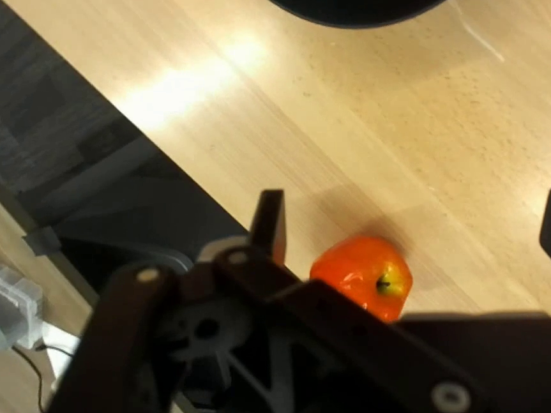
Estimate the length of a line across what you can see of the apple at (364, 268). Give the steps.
Physical span ≈ 7.0 cm
Opposite edges: (330, 248), (409, 294)
Span in the image = √((409 - 330)² + (294 - 248)²) = 91 px
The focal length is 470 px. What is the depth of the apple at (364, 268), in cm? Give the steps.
Distance from the camera = focal length · physical span / span in the image = 470 · 7.0 / 91 = 36.2 cm
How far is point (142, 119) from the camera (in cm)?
41.9
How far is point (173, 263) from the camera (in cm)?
126.2
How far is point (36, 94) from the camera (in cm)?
174.5
